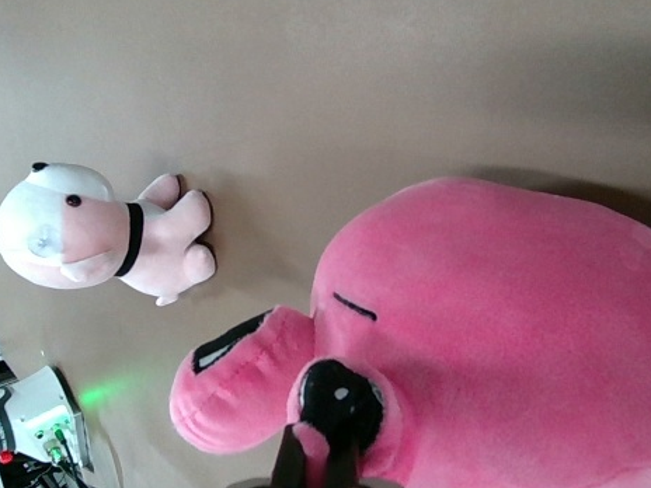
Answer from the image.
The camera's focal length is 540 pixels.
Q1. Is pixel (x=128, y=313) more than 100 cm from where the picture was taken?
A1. No

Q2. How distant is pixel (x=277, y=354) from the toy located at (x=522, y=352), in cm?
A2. 8.0

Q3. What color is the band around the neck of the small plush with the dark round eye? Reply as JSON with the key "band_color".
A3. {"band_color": "black"}

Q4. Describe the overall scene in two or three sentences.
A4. Two soft toys lie on a plain brownish surface, a big one at the right and a smaller one at the left. At the lower left there is a white device with cables and a green glow beside it. Part of a dark gripper shows at the bottom edge.

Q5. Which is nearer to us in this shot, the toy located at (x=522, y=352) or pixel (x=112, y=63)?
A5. toy located at (x=522, y=352)

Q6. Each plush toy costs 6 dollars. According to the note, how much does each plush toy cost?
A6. Each plush toy costs 6 dollars.

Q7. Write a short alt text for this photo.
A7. A large pink plush and a smaller pale pink and white plush on a tan surface, with a white device glowing green in the corner.

